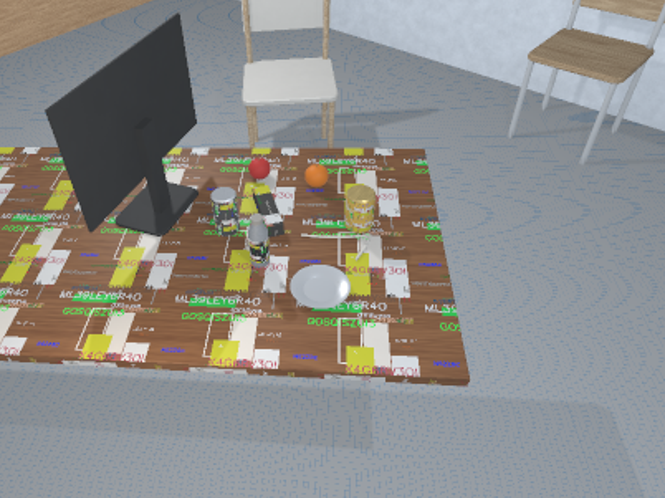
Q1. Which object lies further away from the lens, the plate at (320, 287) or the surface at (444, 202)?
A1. surface at (444, 202)

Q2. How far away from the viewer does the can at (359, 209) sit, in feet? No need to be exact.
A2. 5

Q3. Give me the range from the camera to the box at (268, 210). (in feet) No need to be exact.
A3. 5

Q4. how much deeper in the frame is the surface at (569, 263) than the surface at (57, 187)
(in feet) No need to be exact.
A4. 3

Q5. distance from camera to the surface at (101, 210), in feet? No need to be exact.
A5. 4

